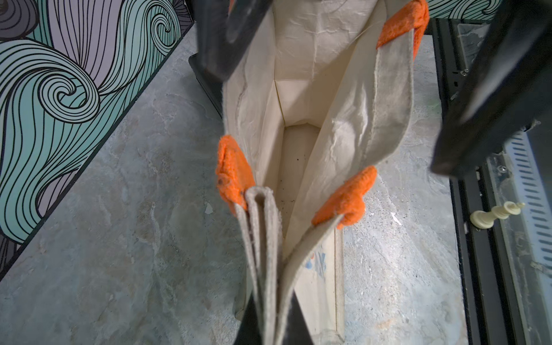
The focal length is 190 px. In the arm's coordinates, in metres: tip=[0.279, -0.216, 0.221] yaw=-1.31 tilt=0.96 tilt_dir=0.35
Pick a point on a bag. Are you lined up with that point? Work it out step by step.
Bag: pixel (317, 90)
Where the gripper would land if it went straight down: (273, 284)
Offset right in the image ≈ 0.048 m
Offset up in the image ≈ 0.206 m
Image right, in the arm's axes = (cos(yaw), sin(yaw)) = (cos(-1.31), sin(-1.31)) = (0.258, -0.966)
Image up, in the arm's axes = (-sin(yaw), cos(yaw)) = (0.966, 0.258)
Move = offset right × image right + offset up × image up = 0.048 × (0.258, -0.966) + 0.206 × (0.966, 0.258) = (0.211, 0.007) m
Goal = tip + move = (0.279, -0.216) + (0.211, 0.007) = (0.490, -0.209) m
Length of the move = √(0.211² + 0.007²) = 0.211 m
Lined up (within 0.02 m)? 0.211 ≥ 0.02, so no
